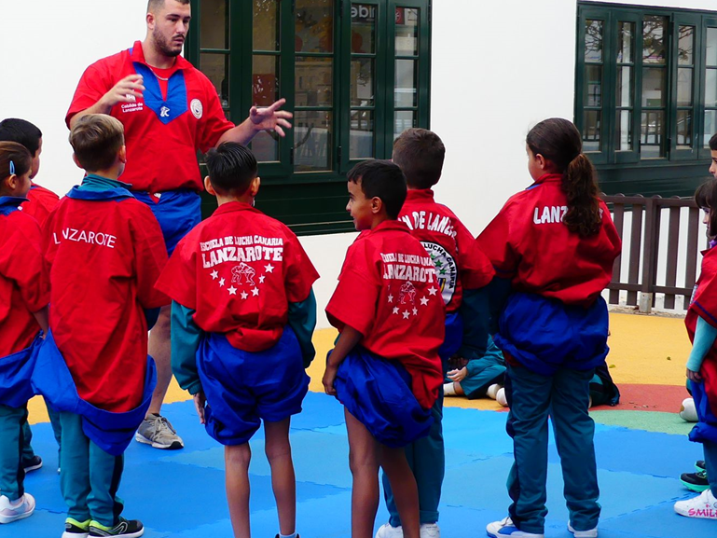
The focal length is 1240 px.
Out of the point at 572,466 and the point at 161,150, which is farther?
the point at 161,150

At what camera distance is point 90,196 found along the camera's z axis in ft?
14.5

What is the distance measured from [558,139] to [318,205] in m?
5.31

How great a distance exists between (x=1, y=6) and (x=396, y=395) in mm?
4840

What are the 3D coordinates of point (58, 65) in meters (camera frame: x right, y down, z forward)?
(-1.94, -1.31, 7.93)

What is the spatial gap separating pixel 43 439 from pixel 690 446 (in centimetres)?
315

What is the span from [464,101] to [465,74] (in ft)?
0.75

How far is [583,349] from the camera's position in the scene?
447cm

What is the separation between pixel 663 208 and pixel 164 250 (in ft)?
24.6

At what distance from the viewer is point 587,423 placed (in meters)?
4.57

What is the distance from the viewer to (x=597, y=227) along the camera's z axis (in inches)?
174

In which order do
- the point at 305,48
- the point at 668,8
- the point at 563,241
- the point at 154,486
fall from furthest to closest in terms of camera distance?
the point at 668,8 → the point at 305,48 → the point at 154,486 → the point at 563,241

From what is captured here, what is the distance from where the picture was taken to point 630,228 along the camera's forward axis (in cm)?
1160

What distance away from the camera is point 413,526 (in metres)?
4.11

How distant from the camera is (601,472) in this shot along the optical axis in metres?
5.58

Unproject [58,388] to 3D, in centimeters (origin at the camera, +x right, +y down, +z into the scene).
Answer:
(-108, 43, 443)

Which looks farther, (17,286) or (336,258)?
(336,258)

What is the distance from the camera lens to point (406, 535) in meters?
4.13

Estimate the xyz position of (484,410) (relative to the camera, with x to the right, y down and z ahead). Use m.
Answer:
(0.70, 0.79, 6.93)

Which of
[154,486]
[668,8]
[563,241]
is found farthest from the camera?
[668,8]

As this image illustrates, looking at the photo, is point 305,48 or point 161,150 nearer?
point 161,150

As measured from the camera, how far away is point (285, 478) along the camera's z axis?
4052 mm

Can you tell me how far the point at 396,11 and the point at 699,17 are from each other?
419cm
